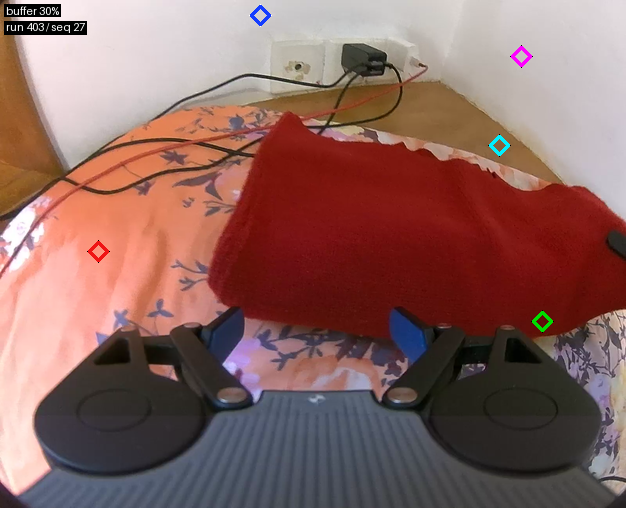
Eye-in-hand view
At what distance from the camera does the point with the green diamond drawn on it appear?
Approx. 19.1 cm

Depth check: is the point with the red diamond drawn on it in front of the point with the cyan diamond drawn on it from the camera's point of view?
Yes

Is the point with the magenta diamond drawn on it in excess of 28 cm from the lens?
Yes

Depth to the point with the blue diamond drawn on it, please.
Approx. 30.0 cm

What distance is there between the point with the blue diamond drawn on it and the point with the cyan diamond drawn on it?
Approx. 45.1 cm

